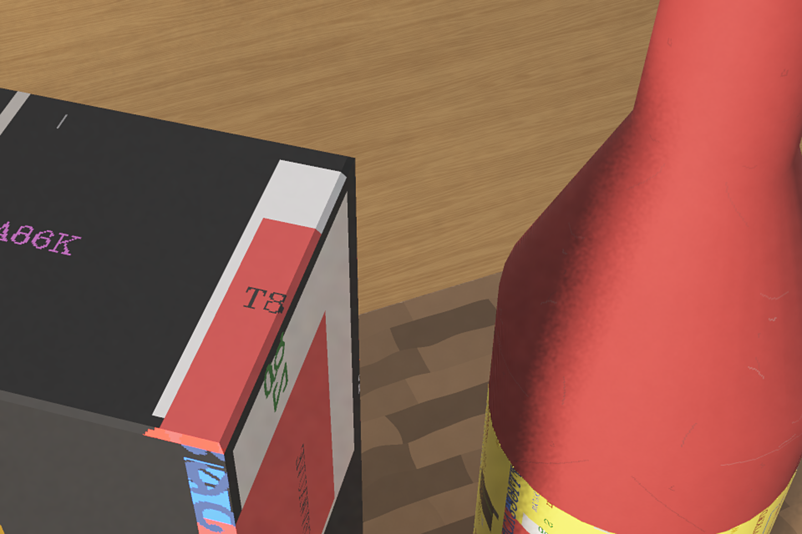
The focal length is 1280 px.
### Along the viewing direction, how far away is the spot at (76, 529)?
166 millimetres or so.

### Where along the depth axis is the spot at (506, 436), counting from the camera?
Roughly 295 millimetres from the viewpoint.

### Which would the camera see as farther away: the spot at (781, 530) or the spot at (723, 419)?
It's the spot at (781, 530).

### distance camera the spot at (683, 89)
The camera is 224 millimetres from the spot at (683, 89).

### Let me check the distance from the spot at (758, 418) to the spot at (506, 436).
Approximately 61 millimetres.

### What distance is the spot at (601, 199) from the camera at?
Depth: 251 millimetres.

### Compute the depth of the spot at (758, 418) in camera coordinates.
It's roughly 257 millimetres from the lens.

